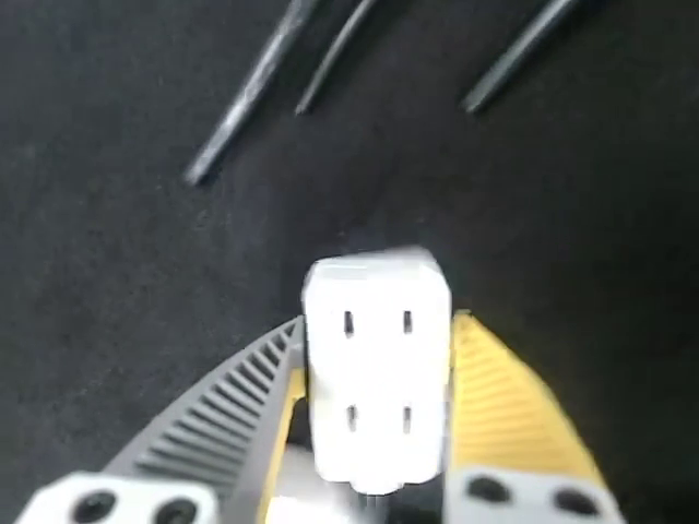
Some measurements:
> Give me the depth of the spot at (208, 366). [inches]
I'd say 4.7 inches.
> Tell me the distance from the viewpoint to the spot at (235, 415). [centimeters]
The camera is 9.2 centimeters from the spot at (235, 415).
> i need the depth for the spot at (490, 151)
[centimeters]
Roughly 10.3 centimeters from the viewpoint.
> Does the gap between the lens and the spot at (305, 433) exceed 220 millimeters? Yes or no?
No.
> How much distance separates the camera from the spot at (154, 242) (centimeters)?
It's 11.1 centimeters away.
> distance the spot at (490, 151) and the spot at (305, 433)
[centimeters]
Roughly 8.0 centimeters.
